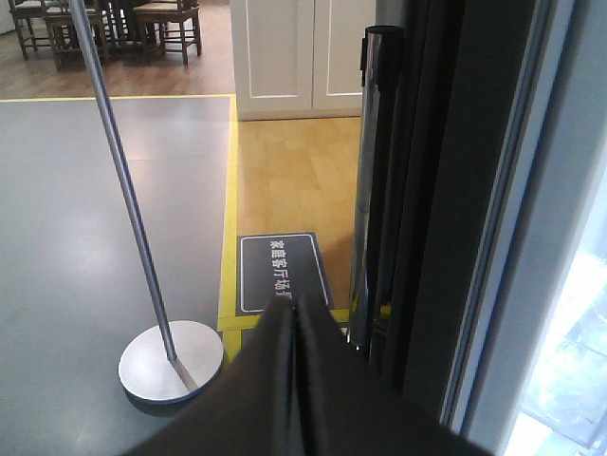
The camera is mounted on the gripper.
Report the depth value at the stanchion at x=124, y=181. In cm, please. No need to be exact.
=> 99 cm
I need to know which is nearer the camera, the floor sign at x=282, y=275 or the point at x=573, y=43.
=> The point at x=573, y=43
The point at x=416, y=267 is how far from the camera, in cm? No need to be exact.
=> 36 cm
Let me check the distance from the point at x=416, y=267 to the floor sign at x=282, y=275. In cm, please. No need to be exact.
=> 130 cm
